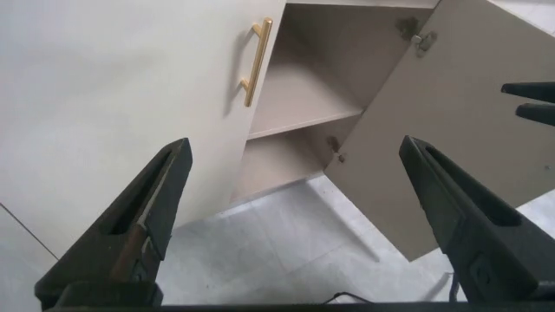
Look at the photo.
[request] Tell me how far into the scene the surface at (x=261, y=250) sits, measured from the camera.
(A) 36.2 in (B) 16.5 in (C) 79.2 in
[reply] (A)
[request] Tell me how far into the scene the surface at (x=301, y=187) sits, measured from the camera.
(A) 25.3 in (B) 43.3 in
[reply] (B)
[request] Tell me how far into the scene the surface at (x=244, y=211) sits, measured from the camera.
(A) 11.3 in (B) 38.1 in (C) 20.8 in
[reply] (B)
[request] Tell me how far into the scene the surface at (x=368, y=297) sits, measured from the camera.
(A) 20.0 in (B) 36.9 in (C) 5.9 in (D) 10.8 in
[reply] (B)
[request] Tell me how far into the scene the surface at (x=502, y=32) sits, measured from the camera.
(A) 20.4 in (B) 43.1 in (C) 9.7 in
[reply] (A)
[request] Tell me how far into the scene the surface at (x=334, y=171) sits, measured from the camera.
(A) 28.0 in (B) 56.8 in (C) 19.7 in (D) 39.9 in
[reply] (D)
